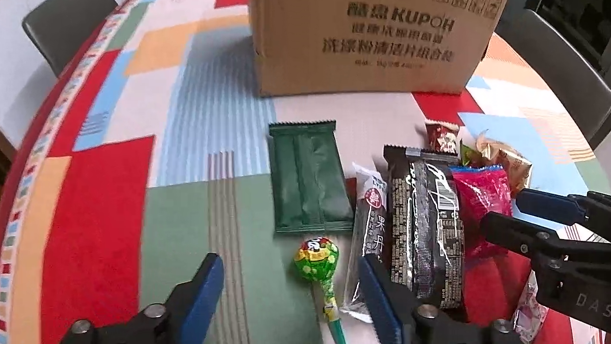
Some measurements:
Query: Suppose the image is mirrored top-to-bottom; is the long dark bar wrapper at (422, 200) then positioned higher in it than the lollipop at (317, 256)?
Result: no
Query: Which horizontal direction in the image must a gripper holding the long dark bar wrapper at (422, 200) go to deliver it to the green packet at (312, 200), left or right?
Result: left
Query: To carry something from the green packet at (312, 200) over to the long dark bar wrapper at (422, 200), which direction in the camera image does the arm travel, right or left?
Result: right
